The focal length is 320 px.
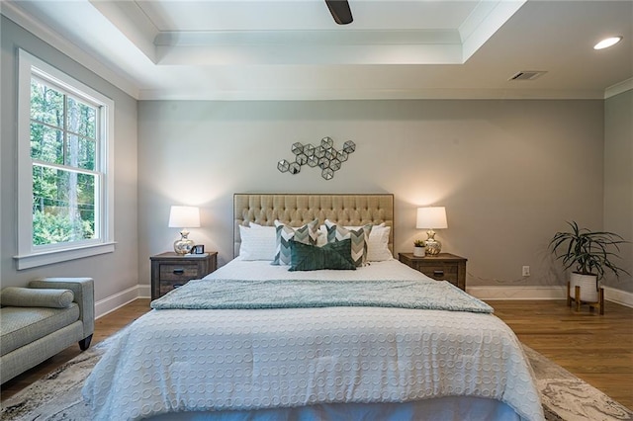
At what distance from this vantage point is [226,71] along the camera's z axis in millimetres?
3553

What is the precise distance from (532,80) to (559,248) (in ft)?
7.25

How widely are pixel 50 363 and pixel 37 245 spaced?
1.01m

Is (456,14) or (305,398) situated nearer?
(305,398)

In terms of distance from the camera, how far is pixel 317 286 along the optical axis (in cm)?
223

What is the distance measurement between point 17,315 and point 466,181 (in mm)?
4652

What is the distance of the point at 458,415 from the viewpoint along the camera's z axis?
1.68 metres

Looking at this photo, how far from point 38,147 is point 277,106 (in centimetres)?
253

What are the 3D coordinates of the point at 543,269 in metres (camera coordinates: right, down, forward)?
(3.02, 0.78, 4.29)

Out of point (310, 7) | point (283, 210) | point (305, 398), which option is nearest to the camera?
point (305, 398)

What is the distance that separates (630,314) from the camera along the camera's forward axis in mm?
3648

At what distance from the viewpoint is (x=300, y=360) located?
5.23 feet

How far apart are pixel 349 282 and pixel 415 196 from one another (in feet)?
7.42

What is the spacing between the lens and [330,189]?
4238 millimetres

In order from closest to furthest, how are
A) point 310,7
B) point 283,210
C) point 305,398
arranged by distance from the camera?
1. point 305,398
2. point 310,7
3. point 283,210

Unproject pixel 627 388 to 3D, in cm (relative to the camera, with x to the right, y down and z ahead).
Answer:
(212, 122, 220)

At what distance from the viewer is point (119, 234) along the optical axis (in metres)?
3.89

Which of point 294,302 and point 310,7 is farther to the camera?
point 310,7

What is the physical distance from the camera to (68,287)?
2590 mm

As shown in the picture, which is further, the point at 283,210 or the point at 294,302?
the point at 283,210

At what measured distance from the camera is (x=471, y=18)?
9.98ft

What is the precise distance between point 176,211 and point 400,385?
3.22 metres

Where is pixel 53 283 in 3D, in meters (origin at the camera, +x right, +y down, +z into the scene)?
(-2.10, 0.58, 2.58)
